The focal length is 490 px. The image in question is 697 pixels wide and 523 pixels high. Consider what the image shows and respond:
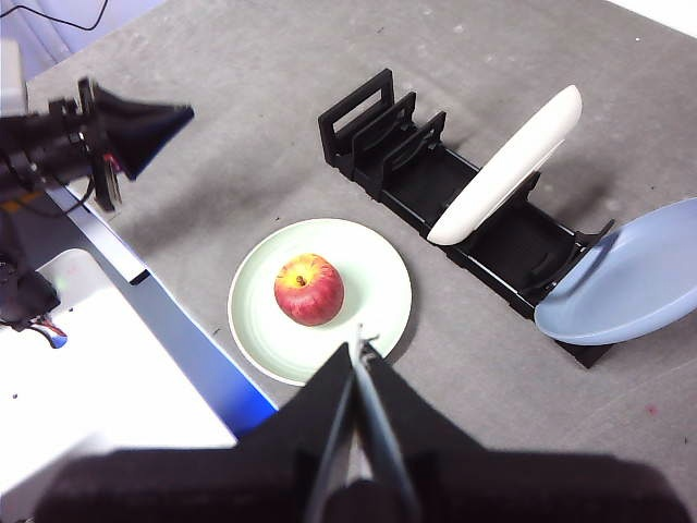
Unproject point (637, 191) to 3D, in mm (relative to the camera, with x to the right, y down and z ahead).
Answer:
(340, -84, 600)

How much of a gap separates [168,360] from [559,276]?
0.427 meters

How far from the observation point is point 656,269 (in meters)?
0.455

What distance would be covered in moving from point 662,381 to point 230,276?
0.472 metres

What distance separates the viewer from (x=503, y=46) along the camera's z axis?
2.447ft

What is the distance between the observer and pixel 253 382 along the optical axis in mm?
511

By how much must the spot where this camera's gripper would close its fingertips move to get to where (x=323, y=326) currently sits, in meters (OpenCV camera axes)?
(-0.036, 0.046, 0.398)

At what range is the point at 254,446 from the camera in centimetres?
7.7

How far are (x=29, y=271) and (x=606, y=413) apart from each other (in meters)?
0.616

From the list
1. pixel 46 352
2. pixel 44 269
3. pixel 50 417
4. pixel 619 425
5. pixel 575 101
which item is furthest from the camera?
pixel 44 269

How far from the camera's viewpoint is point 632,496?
0.053 metres

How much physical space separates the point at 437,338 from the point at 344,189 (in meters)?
0.230

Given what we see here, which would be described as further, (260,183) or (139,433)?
(260,183)

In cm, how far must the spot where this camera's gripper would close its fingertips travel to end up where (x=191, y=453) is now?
7.9

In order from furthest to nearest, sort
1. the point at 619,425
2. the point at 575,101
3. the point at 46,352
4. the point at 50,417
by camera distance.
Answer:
the point at 46,352, the point at 50,417, the point at 619,425, the point at 575,101

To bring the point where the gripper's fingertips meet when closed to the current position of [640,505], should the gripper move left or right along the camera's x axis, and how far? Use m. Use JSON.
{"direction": "right", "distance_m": 0.031}

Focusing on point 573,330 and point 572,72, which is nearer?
point 573,330

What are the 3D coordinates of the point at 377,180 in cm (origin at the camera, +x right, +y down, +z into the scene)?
(2.4, -9.6, 59.0)

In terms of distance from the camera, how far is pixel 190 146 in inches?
27.02

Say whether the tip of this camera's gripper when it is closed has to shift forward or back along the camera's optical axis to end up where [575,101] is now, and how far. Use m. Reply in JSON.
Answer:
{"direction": "forward", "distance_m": 0.284}

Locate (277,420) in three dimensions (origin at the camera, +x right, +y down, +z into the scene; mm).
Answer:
(-14, 28, 87)

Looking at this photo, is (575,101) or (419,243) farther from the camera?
(419,243)

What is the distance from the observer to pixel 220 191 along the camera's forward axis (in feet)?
2.116

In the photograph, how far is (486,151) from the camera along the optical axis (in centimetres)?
64.6

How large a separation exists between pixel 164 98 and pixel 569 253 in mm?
600

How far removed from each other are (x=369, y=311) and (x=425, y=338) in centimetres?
6.7

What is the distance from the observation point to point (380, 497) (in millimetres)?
88
